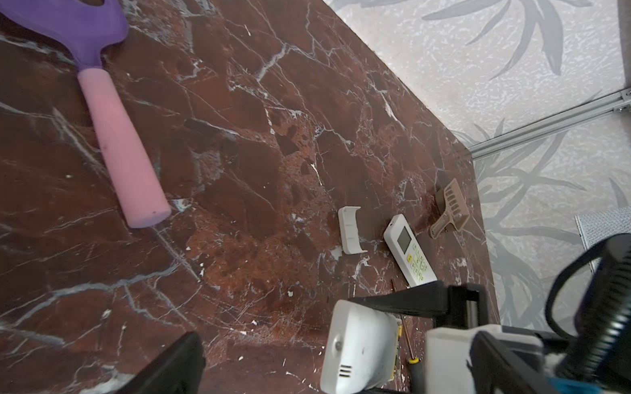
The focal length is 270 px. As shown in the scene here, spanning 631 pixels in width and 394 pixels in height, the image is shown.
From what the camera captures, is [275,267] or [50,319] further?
[275,267]

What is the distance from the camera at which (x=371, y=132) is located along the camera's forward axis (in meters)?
0.434

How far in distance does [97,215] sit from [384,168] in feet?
1.186

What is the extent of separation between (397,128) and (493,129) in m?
0.435

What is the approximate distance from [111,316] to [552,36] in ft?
2.485

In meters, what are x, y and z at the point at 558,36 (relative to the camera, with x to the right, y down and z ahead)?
(0.477, -0.294, 0.488)

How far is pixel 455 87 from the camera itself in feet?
2.024

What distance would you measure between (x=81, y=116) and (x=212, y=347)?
0.177 m

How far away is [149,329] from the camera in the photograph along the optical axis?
0.192 m

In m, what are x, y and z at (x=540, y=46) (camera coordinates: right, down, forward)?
(0.457, -0.286, 0.510)

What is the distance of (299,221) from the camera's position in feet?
0.972

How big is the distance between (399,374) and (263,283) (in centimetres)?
23.0

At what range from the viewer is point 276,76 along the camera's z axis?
0.324m

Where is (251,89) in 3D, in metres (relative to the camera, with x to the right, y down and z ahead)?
(-0.067, -0.108, 0.296)

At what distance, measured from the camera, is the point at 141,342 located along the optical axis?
0.617 feet

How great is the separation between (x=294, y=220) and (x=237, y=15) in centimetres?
22.1

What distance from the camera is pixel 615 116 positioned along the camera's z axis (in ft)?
1.941

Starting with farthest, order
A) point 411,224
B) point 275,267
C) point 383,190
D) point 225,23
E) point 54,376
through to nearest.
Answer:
point 411,224, point 383,190, point 225,23, point 275,267, point 54,376

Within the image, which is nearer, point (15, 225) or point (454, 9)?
point (15, 225)

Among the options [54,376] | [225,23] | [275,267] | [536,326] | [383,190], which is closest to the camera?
[54,376]

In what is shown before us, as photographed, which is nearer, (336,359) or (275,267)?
(336,359)

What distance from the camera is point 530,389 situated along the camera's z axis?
0.063m

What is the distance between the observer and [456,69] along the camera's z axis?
57.4 centimetres
